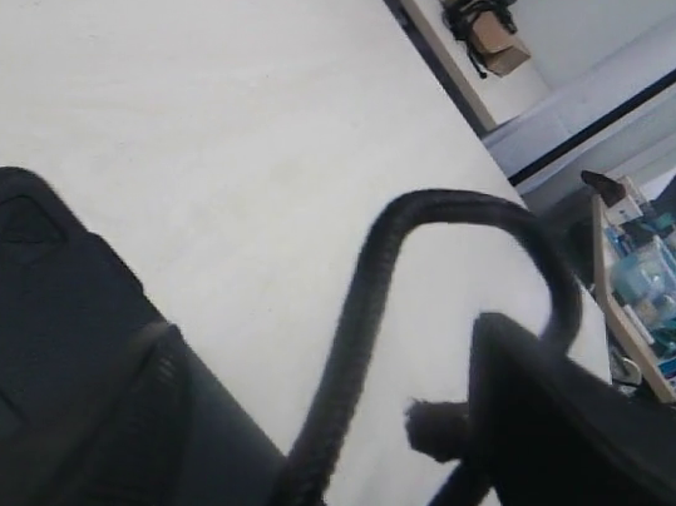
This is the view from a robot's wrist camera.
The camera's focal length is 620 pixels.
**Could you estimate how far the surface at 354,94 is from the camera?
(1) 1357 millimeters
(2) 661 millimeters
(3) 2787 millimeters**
2

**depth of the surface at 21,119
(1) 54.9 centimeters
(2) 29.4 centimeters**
2

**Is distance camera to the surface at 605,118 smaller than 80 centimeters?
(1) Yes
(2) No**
2

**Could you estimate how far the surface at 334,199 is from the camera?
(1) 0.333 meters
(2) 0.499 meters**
2

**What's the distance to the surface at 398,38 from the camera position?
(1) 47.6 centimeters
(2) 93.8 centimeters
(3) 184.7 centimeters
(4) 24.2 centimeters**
2

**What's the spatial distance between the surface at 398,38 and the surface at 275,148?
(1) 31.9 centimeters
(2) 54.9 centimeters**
2

